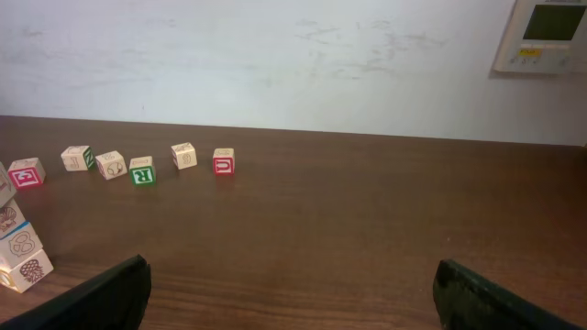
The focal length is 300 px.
How far in the gripper's pointing direction does the blocks lie beyond the fingertips in inches? Digits only.
13.6
Does the end effector need a leftward or rightward shift to align with the blocks?
left
